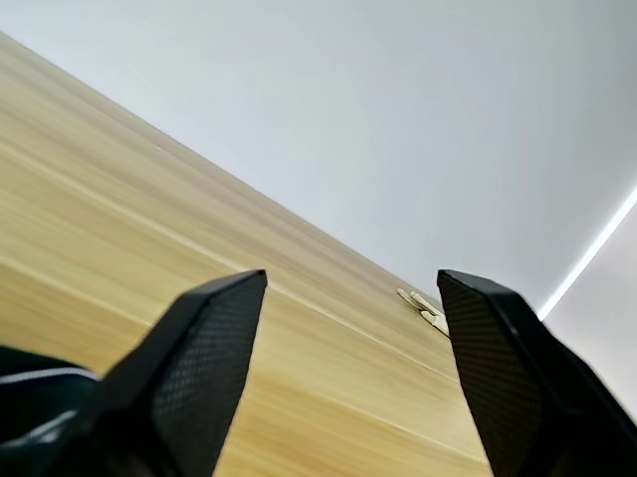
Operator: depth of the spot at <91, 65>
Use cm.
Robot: 48 cm, roughly.
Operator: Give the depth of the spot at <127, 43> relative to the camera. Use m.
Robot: The camera is 0.48 m from the spot at <127, 43>.
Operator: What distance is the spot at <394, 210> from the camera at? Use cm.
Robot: Maybe 69 cm.
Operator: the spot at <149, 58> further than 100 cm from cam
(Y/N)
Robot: N
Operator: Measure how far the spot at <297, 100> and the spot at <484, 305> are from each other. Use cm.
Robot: That's roughly 59 cm.
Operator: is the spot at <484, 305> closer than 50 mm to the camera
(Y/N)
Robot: N
